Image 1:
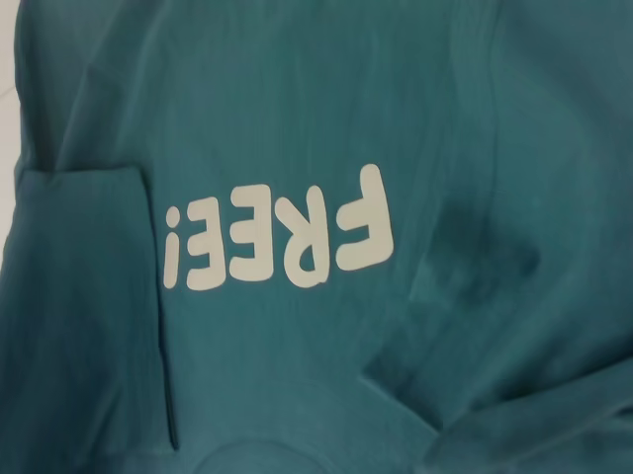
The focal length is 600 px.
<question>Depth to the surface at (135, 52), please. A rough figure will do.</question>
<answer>approximately 16 in</answer>
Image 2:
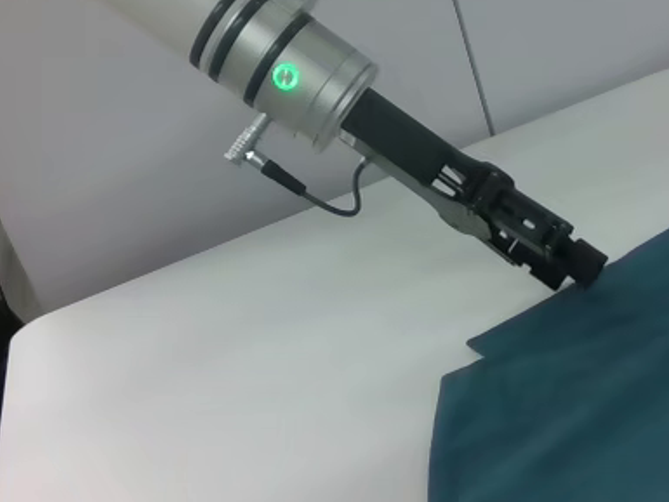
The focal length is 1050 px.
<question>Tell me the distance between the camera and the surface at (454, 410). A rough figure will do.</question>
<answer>approximately 21 in</answer>
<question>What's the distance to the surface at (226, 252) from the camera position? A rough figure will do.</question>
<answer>approximately 34 in</answer>
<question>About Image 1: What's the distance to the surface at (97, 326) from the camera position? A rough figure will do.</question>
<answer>approximately 16 in</answer>
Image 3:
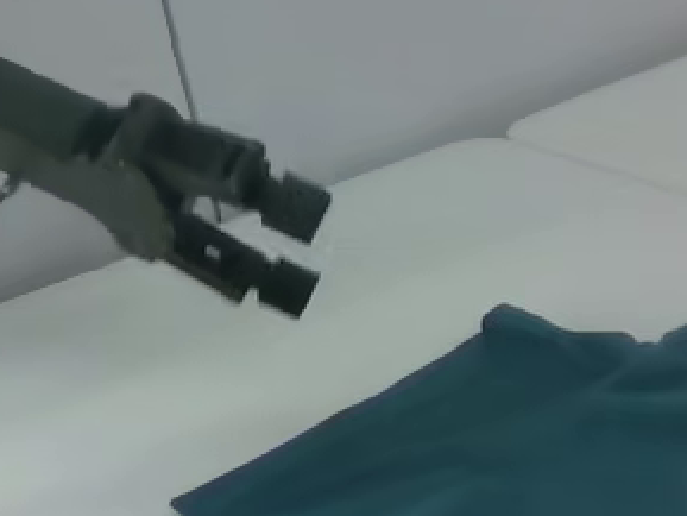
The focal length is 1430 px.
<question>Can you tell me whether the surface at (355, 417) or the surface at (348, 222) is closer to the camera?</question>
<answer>the surface at (355, 417)</answer>
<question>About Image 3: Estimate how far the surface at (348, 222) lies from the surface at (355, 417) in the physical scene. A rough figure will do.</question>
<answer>approximately 11 in</answer>
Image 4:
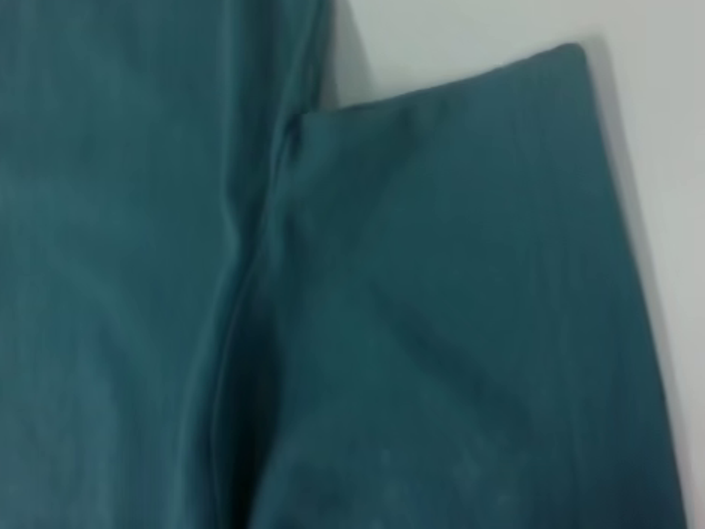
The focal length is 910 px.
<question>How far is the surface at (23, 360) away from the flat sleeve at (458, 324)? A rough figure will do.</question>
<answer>approximately 7 in</answer>
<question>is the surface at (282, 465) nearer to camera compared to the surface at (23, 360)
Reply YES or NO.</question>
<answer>YES</answer>
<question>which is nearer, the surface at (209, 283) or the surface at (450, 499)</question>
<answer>the surface at (450, 499)</answer>
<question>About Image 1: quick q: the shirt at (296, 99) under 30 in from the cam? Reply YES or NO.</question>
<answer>YES</answer>
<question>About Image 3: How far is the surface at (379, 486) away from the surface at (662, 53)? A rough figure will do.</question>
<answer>approximately 24 in</answer>
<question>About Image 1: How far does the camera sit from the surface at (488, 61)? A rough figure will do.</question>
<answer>approximately 10 in</answer>
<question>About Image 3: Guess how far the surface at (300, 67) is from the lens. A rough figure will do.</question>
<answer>approximately 37 in</answer>
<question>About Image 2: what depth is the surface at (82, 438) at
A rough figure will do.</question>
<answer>approximately 25 in</answer>
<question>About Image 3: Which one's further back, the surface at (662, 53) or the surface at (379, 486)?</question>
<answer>the surface at (662, 53)</answer>
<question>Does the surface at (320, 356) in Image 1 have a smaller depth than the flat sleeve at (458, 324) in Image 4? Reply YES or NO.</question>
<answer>NO</answer>
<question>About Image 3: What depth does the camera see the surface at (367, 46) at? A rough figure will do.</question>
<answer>approximately 38 in</answer>
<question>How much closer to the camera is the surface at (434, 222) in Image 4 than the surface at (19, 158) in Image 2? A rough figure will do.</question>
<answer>24 in</answer>
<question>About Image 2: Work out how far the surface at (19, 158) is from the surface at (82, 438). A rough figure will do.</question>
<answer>approximately 11 in</answer>
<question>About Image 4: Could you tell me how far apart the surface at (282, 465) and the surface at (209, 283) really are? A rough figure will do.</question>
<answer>approximately 2 in</answer>
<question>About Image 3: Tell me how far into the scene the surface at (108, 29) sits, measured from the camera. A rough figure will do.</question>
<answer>approximately 35 in</answer>
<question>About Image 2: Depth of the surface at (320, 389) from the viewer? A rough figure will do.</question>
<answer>approximately 24 in</answer>
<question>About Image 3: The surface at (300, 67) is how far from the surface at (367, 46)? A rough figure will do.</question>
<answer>approximately 2 in</answer>
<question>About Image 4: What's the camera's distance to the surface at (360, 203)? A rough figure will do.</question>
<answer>approximately 10 in</answer>
